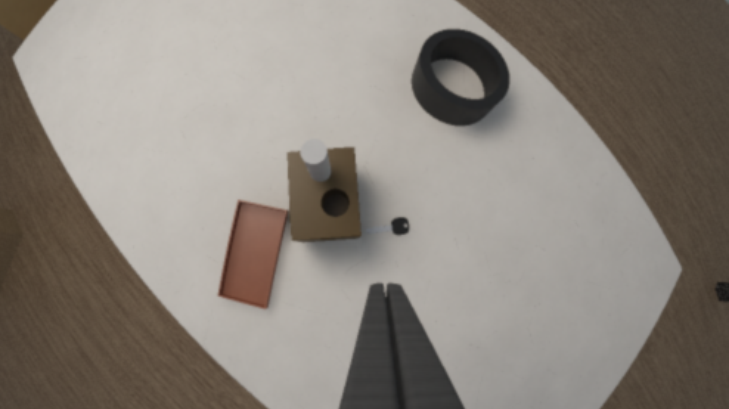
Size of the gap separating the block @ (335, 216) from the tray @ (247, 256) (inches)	0.5
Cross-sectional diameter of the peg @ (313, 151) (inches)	0.7
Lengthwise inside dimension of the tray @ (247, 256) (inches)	3.8
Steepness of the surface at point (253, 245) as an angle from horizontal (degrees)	0
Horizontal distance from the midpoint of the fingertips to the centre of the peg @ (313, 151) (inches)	3.3
